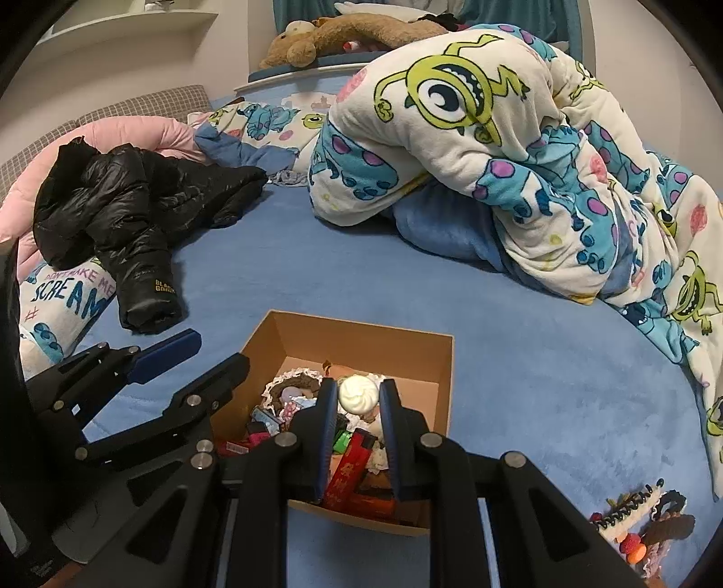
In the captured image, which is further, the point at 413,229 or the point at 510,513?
the point at 413,229

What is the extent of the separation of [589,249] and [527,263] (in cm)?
12.5

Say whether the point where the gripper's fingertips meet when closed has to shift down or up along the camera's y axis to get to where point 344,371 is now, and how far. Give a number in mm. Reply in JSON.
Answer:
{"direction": "down", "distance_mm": 24}

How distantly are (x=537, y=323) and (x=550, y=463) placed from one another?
0.745 ft

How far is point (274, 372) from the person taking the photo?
1.053 feet

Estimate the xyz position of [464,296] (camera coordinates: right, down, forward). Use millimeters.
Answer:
(175, -25, 425)

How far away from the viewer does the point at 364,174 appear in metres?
0.449

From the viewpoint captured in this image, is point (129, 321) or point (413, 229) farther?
point (413, 229)

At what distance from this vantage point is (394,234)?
59.5 cm

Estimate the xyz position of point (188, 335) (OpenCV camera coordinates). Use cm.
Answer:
(-10.9, 1.5, 15.7)

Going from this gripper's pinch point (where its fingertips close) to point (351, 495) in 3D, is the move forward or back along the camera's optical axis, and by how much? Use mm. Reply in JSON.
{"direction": "forward", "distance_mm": 63}

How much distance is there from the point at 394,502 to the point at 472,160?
1.378 feet

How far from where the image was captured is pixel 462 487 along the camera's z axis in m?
0.057

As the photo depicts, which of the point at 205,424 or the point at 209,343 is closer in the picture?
the point at 205,424

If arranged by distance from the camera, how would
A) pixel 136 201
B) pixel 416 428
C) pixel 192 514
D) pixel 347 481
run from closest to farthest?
pixel 192 514, pixel 416 428, pixel 347 481, pixel 136 201

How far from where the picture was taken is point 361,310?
1.352ft

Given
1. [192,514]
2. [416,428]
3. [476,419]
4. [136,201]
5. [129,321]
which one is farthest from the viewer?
[136,201]

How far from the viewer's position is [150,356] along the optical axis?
12.9 centimetres

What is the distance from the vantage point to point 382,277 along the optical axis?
47.4 cm

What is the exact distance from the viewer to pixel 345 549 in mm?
174

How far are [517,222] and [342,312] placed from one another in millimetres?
319

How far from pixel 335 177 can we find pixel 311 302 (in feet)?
0.825

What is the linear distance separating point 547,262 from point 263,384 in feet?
1.532

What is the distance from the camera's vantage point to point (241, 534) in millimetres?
42

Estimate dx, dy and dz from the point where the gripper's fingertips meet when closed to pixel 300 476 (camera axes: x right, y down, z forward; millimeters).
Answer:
(-17, 10, -61)

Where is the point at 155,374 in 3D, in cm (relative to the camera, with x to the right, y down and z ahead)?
(-12.2, 3.8, 13.4)

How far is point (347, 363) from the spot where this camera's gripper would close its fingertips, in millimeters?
191
